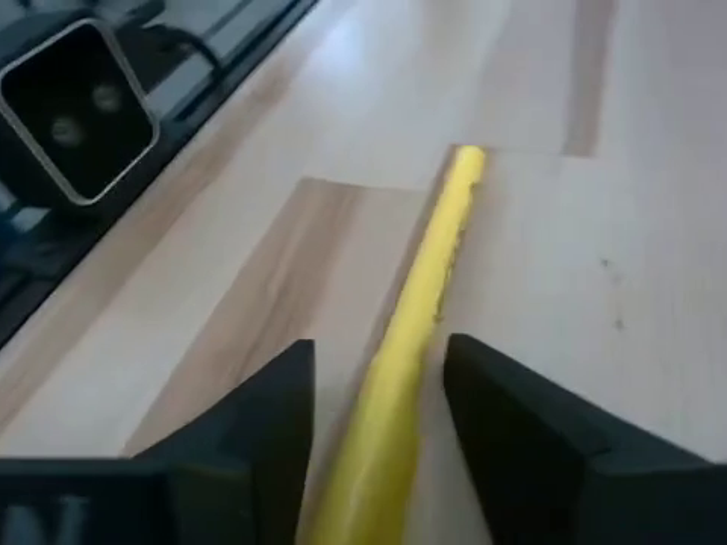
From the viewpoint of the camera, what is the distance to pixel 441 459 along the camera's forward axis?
9.7cm

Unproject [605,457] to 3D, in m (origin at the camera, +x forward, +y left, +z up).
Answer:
(0.059, -0.029, -0.022)

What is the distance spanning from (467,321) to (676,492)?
0.236 ft

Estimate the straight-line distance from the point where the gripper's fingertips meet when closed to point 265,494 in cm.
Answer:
5.2

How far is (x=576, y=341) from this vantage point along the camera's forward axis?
112 mm

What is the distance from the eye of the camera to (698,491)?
43mm

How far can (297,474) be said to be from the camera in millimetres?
80

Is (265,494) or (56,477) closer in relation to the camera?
(56,477)

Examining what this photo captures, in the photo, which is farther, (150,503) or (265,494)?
(265,494)

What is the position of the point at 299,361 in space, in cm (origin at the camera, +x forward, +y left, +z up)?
(9.2, 1.2, -1.7)

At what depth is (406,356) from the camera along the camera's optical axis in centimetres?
10.8

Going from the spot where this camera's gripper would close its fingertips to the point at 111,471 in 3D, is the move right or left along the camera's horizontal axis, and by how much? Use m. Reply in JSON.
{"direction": "left", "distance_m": 0.023}

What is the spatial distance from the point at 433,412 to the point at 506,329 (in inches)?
1.05

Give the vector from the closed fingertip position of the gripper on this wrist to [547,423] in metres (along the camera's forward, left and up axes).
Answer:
(-0.042, -0.020, -0.001)

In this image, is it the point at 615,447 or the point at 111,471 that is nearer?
the point at 111,471

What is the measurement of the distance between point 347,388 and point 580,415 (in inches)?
2.08

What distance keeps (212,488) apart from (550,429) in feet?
0.149

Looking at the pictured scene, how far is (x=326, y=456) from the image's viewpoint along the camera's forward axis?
100 millimetres

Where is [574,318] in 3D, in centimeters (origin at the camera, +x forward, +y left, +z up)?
(11.5, -4.9, -1.1)

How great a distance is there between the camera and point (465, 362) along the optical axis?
0.097m

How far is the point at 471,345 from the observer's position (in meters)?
0.100

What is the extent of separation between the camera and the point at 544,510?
6.8cm

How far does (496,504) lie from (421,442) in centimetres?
2.0

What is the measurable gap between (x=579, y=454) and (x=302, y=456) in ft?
0.136
